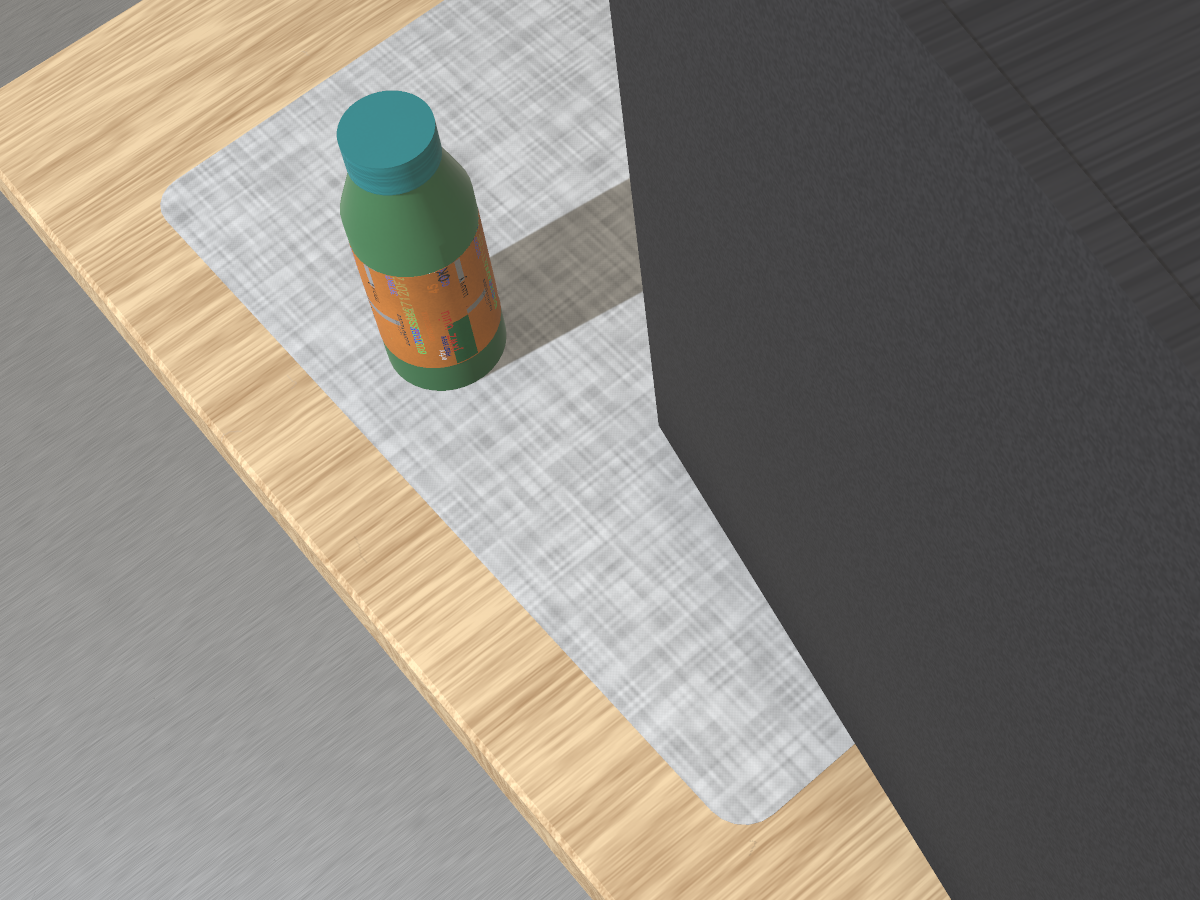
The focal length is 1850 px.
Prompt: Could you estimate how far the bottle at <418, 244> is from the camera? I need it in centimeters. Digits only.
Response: 57.4

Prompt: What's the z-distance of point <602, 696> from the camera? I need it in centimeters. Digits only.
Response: 58.4

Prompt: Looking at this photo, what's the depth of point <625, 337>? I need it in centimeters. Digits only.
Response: 65.0

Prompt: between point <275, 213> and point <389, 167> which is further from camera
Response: point <275, 213>

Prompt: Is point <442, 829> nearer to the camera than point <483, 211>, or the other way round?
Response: point <483, 211>

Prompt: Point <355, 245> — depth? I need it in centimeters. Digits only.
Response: 58.4

